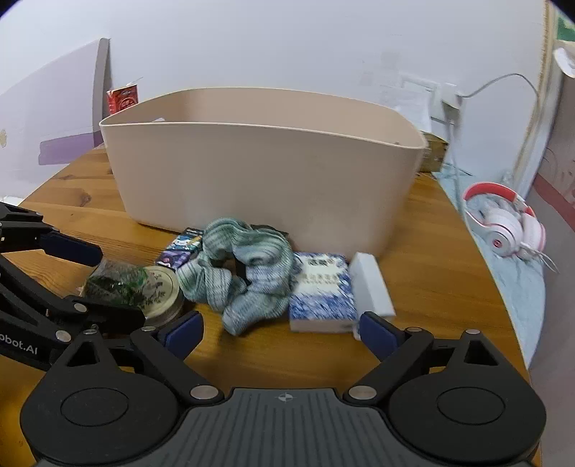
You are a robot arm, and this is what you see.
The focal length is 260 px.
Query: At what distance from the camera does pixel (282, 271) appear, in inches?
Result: 6.6 in
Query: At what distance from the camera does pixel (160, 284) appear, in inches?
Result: 7.1 in
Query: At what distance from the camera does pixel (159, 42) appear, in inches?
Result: 18.9 in
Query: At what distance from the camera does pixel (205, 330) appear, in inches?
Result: 7.1 in
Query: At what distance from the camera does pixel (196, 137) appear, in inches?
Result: 6.5 in
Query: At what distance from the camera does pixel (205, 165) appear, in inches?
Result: 7.1 in
